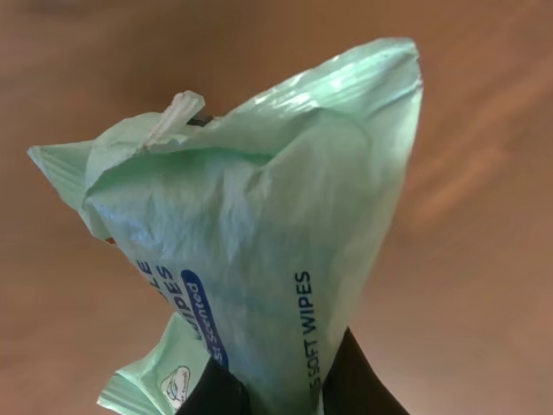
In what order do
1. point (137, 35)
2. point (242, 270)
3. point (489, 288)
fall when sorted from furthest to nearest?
point (489, 288) → point (137, 35) → point (242, 270)

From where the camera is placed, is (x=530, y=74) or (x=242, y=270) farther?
(x=530, y=74)

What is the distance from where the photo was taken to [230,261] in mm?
64

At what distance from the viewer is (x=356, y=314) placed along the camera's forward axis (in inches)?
10.45

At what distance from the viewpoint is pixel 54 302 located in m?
0.24

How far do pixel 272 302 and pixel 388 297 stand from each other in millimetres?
226

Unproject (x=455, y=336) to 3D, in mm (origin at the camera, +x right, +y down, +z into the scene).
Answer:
(131, 94, 274)

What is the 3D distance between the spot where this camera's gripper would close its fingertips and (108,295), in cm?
18.7

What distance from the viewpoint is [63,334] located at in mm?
240

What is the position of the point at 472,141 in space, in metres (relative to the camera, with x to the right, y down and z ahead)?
(0.148, -0.050, 0.282)

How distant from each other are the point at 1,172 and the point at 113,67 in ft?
0.33

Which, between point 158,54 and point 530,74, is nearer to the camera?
point 158,54

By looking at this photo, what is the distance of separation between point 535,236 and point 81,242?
329 millimetres

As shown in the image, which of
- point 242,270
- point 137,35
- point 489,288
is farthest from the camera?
point 489,288

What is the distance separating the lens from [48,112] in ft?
0.80

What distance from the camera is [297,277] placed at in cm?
6.3

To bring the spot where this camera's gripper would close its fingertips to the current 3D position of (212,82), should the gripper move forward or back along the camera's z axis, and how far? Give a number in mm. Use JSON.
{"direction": "forward", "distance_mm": 164}

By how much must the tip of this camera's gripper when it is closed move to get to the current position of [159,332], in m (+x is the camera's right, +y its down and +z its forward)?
(-0.077, 0.049, 0.153)

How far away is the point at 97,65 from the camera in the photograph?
249 millimetres

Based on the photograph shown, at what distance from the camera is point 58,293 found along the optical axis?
241 mm

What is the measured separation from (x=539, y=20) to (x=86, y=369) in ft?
1.38

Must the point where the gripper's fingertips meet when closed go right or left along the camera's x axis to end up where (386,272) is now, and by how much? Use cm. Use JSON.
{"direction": "right", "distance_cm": 8.0}

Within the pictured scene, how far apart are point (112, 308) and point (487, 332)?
10.57 inches

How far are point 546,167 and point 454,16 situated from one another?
0.14 meters

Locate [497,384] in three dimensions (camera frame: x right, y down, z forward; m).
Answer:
(0.164, 0.131, 0.277)

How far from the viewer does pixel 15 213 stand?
23.9cm

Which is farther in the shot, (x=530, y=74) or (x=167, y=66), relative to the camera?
(x=530, y=74)
